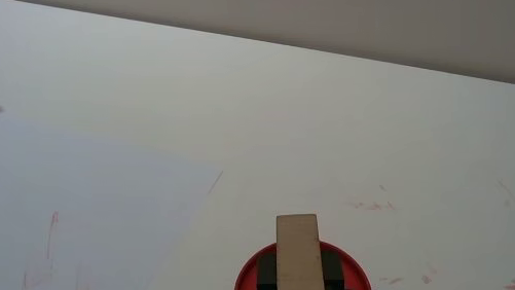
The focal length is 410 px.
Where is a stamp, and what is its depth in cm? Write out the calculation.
Pixel: (297, 241)
Endpoints: (277, 280), (324, 278)
Apparent size = sqrt((324 - 277)**2 + (280 - 278)**2) = 47 px
True size ~ 1.7 cm
Distance from the camera = focal length * true size / apparent size = 410 * 1.7 / 47 = 14.8 cm
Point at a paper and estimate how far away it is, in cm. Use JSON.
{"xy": [83, 211], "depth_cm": 24.5}
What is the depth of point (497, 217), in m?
0.248
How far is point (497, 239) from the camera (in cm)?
23.8
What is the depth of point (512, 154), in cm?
28.5
